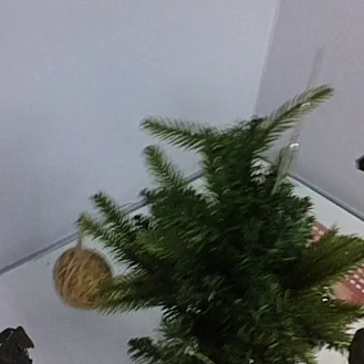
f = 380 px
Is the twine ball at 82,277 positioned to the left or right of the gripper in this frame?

left

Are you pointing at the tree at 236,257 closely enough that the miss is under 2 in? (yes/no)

no

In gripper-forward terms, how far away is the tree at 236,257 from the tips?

142 mm

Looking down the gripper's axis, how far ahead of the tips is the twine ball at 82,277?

157 mm

